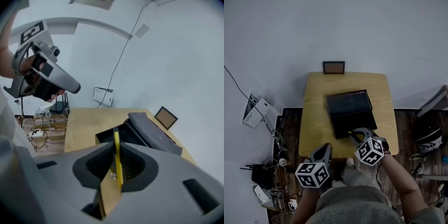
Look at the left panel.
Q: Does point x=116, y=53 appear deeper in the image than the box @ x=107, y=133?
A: yes
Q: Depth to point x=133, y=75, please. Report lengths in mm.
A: 714 mm.
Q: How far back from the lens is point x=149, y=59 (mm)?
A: Close to 493 mm.
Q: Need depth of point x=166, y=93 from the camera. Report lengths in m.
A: Estimated at 0.395 m.
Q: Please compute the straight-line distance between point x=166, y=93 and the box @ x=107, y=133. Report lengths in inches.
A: Just about 19.6 in.
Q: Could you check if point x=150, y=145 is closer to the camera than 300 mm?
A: yes
